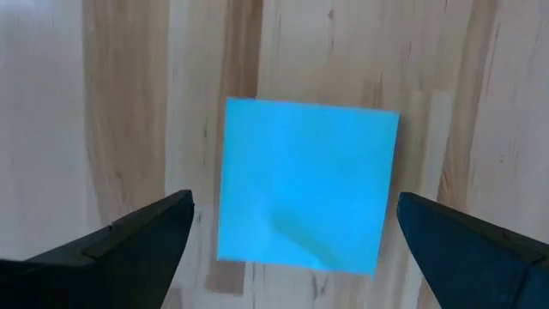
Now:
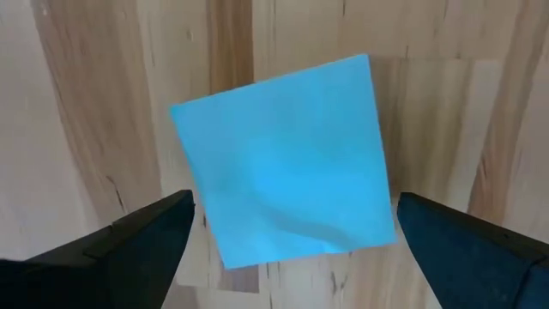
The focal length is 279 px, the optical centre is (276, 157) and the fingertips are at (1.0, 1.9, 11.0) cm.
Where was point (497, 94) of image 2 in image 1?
[452, 120]
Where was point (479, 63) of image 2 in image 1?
[435, 94]
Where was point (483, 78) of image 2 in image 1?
[440, 106]
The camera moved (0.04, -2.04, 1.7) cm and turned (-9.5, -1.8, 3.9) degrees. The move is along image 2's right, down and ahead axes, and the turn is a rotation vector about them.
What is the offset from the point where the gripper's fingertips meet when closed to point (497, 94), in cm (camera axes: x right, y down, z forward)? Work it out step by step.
Same point in image 1: (452, 120)
Lens distortion: small
Corrected for the turn = (452, 120) rotated by (9.5, 1.8, -3.9) degrees = (467, 57)
Shift in y = 57 - 94 = -37 px
Pixels from centre = 57 - 157 = -100 px
Depth = (focal length * move down - pixels from centre * move ahead) / shift = (279 * (-2.04) - (-100) * 1.7) / (-37) = (-569.16 - (-170)) / (-37) = -399.16 / (-37) = 10.8 cm
Right of the camera: about 8.7 cm
Down from the camera: about -2.5 cm
Offset = (right, down, depth) - fingertips = (8.7, -2.5, 10.8) - (1.0, 1.9, 11.0) = (7.7, -4.4, -0.2) cm
Is that point where the fingertips would close? no
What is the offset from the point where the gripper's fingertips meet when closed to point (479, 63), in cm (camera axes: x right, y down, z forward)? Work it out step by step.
Same point in image 1: (435, 94)
Lens distortion: small
Corrected for the turn = (435, 94) rotated by (9.5, 1.8, -3.9) degrees = (450, 29)
Shift in y = 29 - 63 = -34 px
Pixels from centre = 29 - 157 = -128 px
Depth = (focal length * move down - pixels from centre * move ahead) / shift = (279 * (-2.04) - (-128) * 1.7) / (-34) = (-569.16 - (-217.6)) / (-34) = -351.56 / (-34) = 10.3 cm
Right of the camera = (x - centre x) * depth / focal length = (479 - 276) * 10.3 / 279 = 7.5 cm
Down from the camera = (y - centre y) * depth / focal length = (63 - 157) * 10.3 / 279 = -3.5 cm
Offset = (right, down, depth) - fingertips = (7.5, -3.5, 10.3) - (1.0, 1.9, 11.0) = (6.5, -5.4, -0.7) cm
Is that point where the fingertips would close? no
